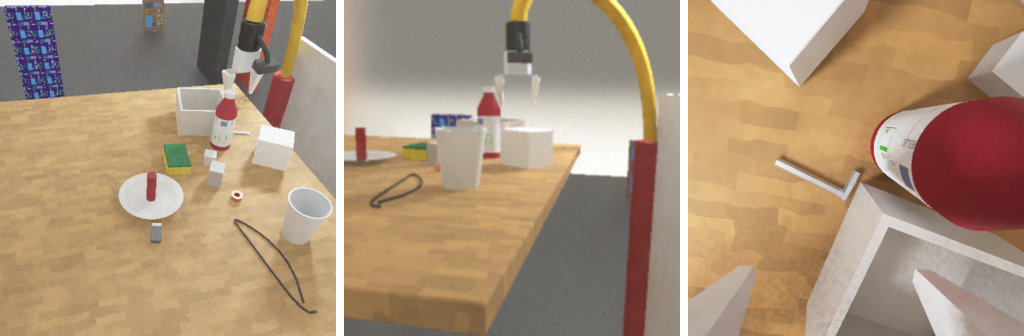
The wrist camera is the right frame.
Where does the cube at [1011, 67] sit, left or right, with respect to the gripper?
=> right
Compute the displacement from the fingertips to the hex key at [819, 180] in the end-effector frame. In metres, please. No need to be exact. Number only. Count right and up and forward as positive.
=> (-0.01, 0.02, 0.12)
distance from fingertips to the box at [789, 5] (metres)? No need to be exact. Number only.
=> 0.13
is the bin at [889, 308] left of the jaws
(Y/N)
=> N
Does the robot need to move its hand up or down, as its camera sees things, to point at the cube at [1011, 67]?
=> up
